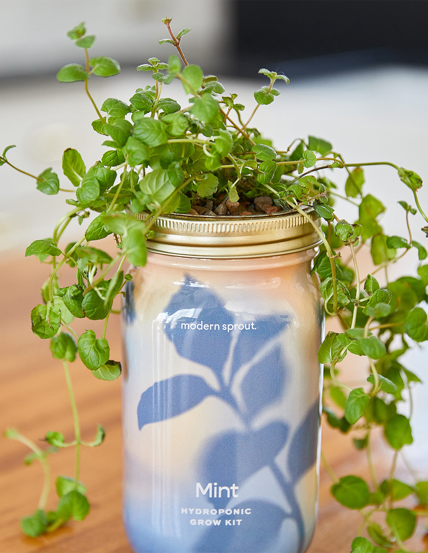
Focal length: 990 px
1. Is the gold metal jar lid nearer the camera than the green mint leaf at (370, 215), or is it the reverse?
Pretty sure it's the gold metal jar lid.
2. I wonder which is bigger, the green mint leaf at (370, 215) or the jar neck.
I'd go with the jar neck.
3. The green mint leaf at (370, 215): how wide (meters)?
About 0.013 metres.
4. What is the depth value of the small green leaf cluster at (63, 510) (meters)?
I'd estimate 0.545 metres.
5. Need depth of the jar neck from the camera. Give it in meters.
About 0.462 metres.
